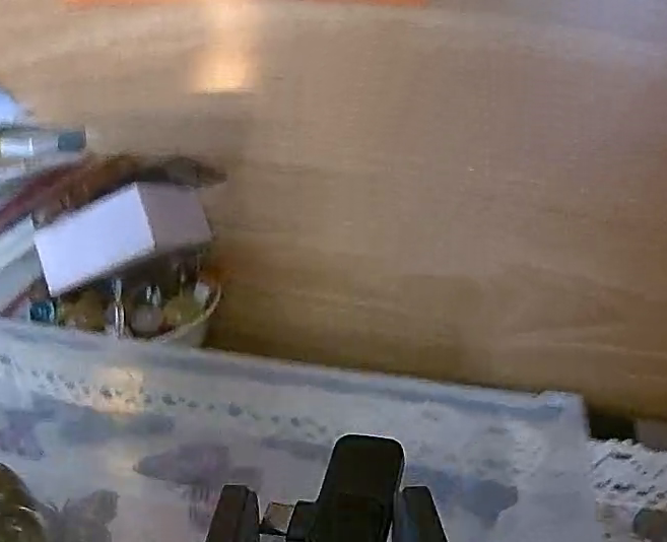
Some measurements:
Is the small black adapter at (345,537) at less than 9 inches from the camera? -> yes
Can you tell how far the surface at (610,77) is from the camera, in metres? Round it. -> I'd estimate 0.27 metres.
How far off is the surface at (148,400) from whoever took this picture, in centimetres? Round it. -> 30 centimetres or so.
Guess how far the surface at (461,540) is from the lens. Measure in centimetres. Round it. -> Depth: 24 centimetres.
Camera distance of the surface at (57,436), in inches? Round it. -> 11 inches or so.
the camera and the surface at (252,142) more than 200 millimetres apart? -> yes
